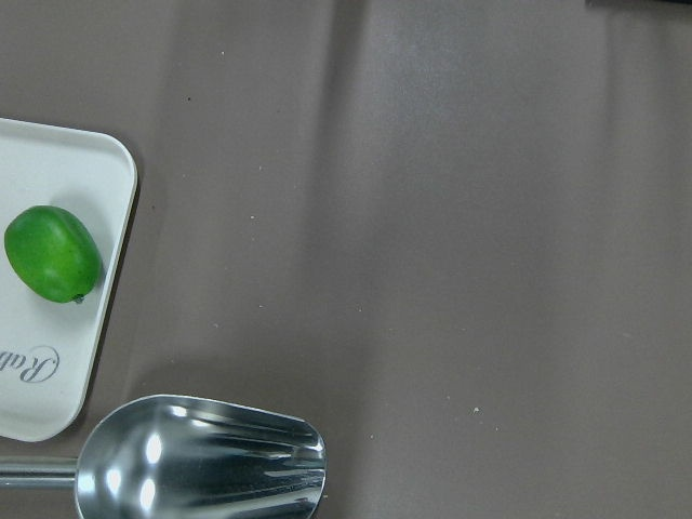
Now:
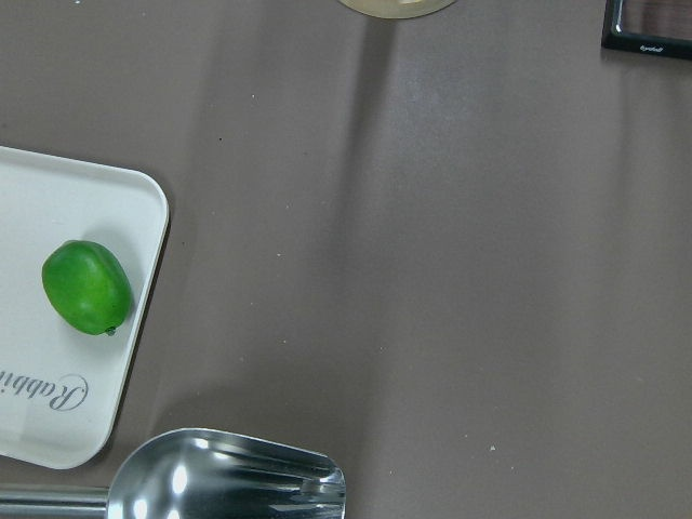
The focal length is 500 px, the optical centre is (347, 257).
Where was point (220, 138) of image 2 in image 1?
[189, 98]
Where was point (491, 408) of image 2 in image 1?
[475, 368]
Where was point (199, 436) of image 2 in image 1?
[174, 403]
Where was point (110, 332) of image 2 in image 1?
[78, 300]
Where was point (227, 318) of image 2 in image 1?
[201, 284]
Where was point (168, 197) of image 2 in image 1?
[135, 160]
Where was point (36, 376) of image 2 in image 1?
[5, 349]
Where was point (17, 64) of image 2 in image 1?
out of view
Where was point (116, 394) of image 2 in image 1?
[87, 364]
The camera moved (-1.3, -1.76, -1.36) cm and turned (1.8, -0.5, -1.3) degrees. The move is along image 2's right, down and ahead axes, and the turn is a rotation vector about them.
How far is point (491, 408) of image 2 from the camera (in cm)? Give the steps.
In image 1: (475, 368)
Lens distortion: small
Corrected for the turn = (475, 368) rotated by (-1.8, 0.5, 1.3) degrees = (478, 388)
Shift in y = 388 - 408 = -20 px
Pixels from centre = 388 - 257 = 131 px
Depth = (focal length * move down - pixels from centre * move ahead) / shift = (500 * (-1.76) - 131 * (-1.36)) / (-20) = (-880 - (-178.16)) / (-20) = -701.84 / (-20) = 35.1 cm
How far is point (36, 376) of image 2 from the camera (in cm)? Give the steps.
In image 1: (5, 349)
Lens distortion: small
Corrected for the turn = (5, 349) rotated by (-1.8, 0.5, 1.3) degrees = (7, 357)
Shift in x = 7 - 36 = -29 px
Pixels from centre = 7 - 347 = -340 px
Depth = (focal length * move right - pixels from centre * move ahead) / shift = (500 * (-1.3) - (-340) * (-1.36)) / (-29) = (-650 - 462.4) / (-29) = -1112.4 / (-29) = 38.4 cm
